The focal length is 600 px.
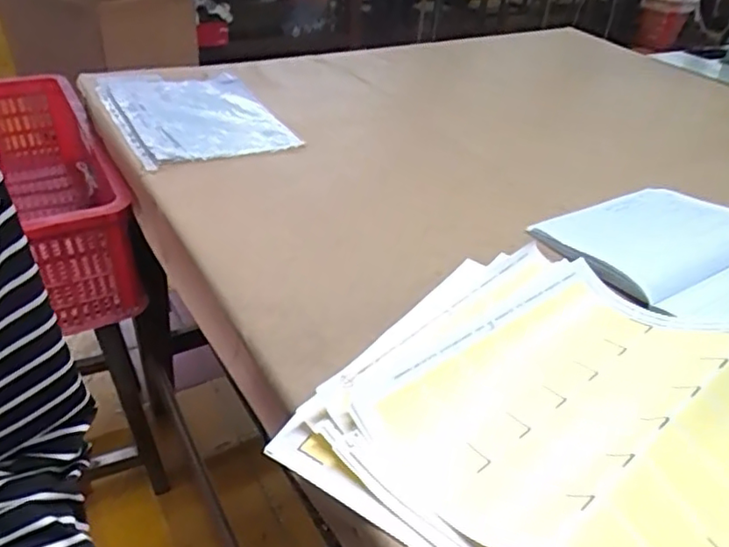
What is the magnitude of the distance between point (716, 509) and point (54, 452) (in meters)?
0.414

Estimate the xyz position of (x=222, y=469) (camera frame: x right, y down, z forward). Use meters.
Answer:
(-0.286, 0.396, 1.223)

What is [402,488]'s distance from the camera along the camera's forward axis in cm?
40.4

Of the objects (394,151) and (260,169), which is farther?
(394,151)

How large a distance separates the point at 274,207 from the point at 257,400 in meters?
0.267

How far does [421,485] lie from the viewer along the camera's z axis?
40.6 cm

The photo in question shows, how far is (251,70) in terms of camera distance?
1053 mm

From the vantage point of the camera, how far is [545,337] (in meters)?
0.525

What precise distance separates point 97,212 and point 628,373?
63.9 centimetres

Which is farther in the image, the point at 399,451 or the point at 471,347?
the point at 471,347

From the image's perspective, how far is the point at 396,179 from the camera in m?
1.187

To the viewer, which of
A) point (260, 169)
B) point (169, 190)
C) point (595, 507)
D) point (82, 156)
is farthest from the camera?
point (82, 156)

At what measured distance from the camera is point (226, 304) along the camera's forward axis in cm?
55.9

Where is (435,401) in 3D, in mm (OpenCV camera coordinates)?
(54, 97, 458)

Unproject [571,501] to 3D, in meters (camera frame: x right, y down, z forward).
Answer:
(0.128, 0.141, 0.372)

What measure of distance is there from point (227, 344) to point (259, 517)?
0.719 m

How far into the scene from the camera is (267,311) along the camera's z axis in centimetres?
55.5

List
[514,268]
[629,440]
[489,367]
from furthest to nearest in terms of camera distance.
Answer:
1. [514,268]
2. [489,367]
3. [629,440]

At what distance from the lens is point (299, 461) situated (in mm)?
428

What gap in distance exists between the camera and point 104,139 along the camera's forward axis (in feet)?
2.875

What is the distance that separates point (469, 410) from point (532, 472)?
0.209 ft

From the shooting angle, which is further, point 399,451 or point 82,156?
point 82,156

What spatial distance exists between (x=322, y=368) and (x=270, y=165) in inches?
15.02
